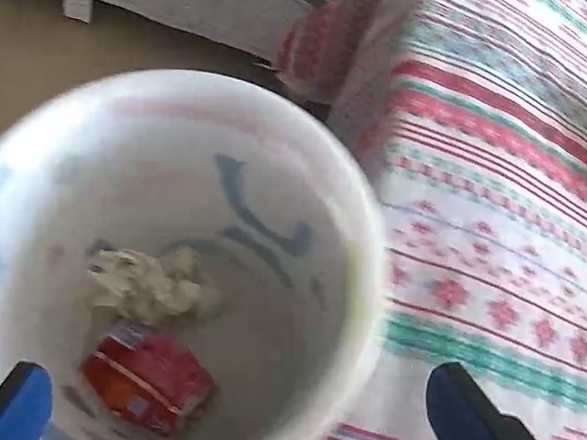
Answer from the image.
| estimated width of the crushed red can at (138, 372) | 8 centimetres |
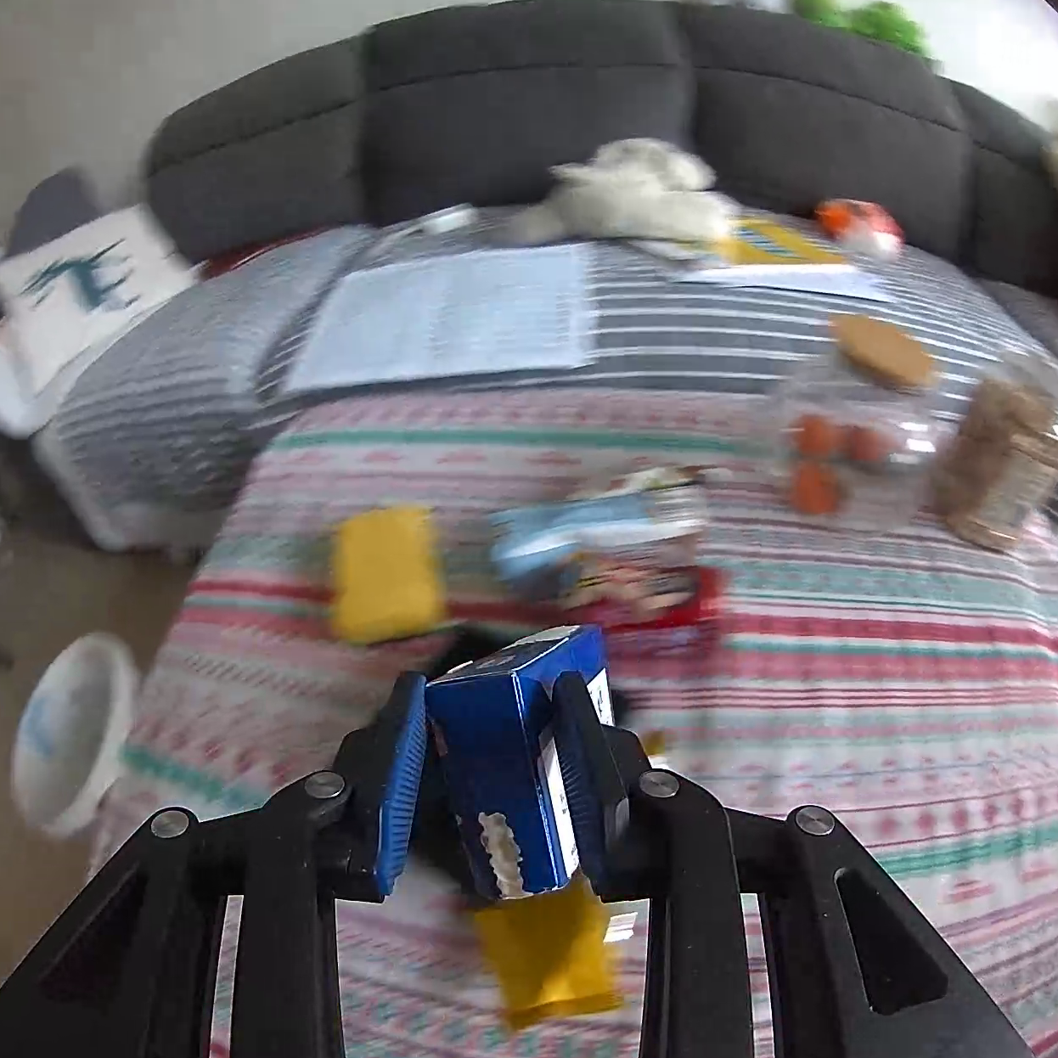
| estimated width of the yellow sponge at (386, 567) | 7 centimetres |
